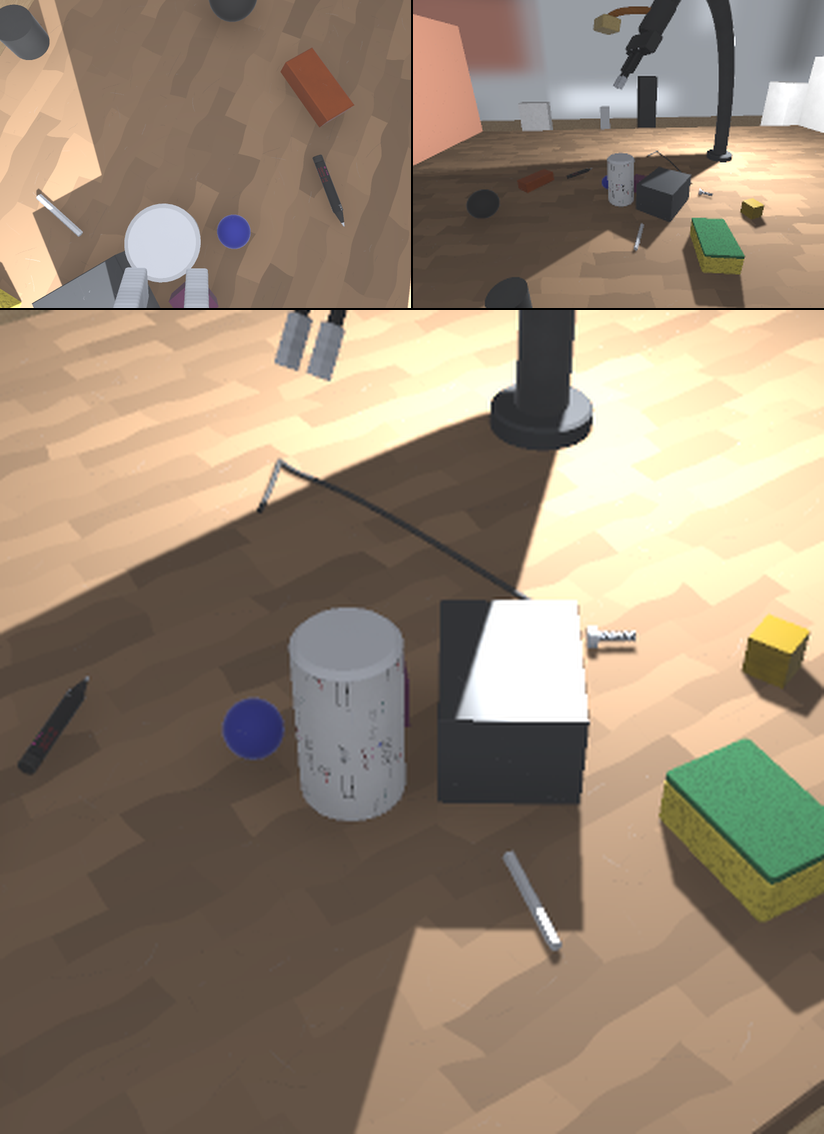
depth from camera for the surface at (x=122, y=116)
Answer in centimeters.
Answer: 41.1
Estimate, in the real 3D scene, the distance from the block at (x=316, y=87) to the can at (x=163, y=242). Answer in centimeters.
Answer: 27.6
Estimate depth: the can at (x=163, y=242). Answer in centimeters.
Answer: 26.0
Guess how far the ball at (x=233, y=231) is from the lens. Answer in centimeters.
Answer: 34.3
From where the camera is, is the marker at (x=328, y=187) the more distant one compared to the surface at (x=244, y=31)? Reply YES or NO.
Answer: NO
distance from the ball at (x=233, y=231) to the surface at (x=335, y=223) in centimeters?
Answer: 14.0
For this image, determine the depth of the cylinder at (x=20, y=32). Answer in centimeters.
Answer: 38.3
Tell me the distance from the viewpoint to the block at (x=316, y=87). Answer in centimeters.
Answer: 39.4
